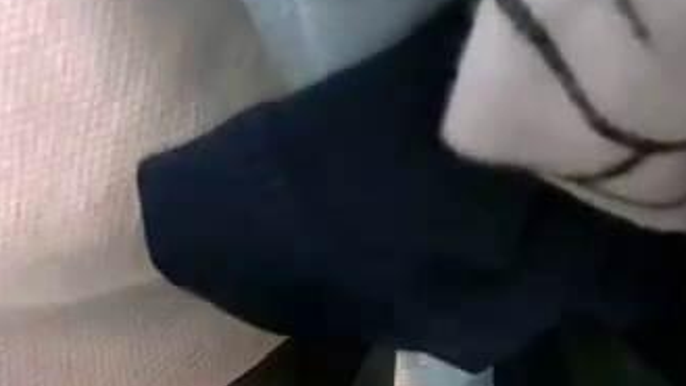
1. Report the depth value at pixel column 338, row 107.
7.6 centimetres
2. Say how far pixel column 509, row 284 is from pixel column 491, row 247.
0.8 centimetres
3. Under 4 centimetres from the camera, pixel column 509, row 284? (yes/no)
no
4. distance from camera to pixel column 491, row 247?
8.0 centimetres
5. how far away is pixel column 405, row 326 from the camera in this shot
9.0 centimetres
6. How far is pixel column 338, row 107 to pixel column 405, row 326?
3.2 centimetres
